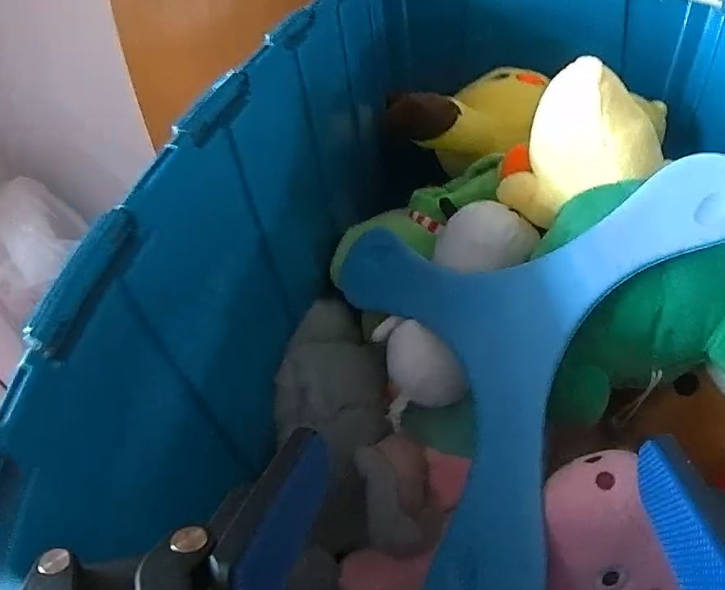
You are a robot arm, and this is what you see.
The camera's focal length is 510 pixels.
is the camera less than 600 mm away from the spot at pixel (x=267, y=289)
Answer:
Yes.
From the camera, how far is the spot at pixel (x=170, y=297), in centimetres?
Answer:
It's 20.1 cm away.
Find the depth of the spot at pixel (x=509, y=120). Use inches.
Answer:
Around 15.0 in.
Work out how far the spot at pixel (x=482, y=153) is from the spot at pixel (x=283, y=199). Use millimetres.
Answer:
Just about 165 mm.
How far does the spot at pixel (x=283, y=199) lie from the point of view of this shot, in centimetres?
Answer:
Roughly 29.8 cm.
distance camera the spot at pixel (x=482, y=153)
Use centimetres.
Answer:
Close to 37.3 cm.
